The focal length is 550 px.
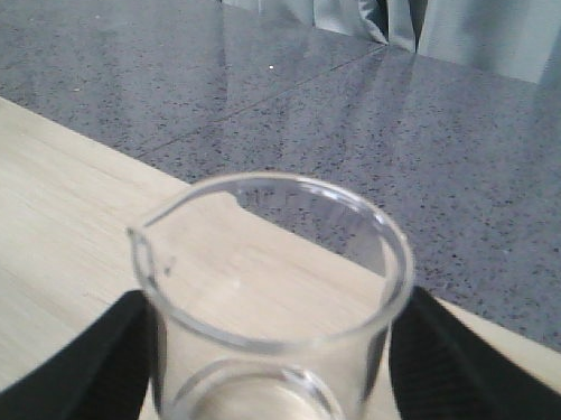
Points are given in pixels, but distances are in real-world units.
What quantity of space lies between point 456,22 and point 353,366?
40.4cm

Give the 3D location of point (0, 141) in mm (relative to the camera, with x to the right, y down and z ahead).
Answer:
(-125, -31, 244)

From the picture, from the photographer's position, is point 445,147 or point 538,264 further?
point 445,147

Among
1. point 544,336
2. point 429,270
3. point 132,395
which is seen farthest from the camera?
point 429,270

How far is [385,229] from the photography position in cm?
23.6

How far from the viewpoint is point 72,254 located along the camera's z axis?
18.3cm

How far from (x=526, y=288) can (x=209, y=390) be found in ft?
0.486

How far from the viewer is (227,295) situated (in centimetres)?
17.2

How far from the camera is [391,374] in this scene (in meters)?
0.120

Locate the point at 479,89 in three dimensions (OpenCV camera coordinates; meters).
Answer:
(0.155, -0.094, 0.423)

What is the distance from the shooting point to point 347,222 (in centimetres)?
24.0

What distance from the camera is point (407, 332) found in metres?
0.108

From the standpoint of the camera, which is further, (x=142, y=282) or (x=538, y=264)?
(x=538, y=264)

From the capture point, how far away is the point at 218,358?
0.113 metres

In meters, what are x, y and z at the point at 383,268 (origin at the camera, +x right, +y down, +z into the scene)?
(0.038, 0.021, 0.203)

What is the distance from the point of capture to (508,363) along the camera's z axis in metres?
0.087

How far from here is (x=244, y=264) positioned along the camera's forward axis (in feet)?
0.602

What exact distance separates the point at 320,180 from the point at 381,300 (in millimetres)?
116

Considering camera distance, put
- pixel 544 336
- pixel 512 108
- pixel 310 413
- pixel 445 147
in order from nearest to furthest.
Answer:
pixel 310 413
pixel 544 336
pixel 445 147
pixel 512 108

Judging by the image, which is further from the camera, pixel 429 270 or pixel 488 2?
pixel 488 2

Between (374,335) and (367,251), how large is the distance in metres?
0.076

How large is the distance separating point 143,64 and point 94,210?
22.5 centimetres

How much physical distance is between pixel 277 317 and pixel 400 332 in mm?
58
